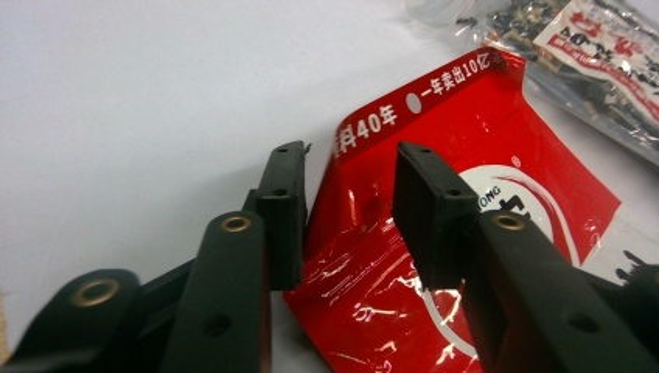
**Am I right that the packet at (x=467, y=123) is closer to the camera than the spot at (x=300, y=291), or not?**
no

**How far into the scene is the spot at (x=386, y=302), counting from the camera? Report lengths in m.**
0.091 m

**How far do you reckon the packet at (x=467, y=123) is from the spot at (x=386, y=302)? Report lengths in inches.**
3.2 in

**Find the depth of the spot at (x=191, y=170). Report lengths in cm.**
11.3 cm

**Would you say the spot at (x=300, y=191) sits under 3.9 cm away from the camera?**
no

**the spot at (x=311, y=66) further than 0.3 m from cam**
no

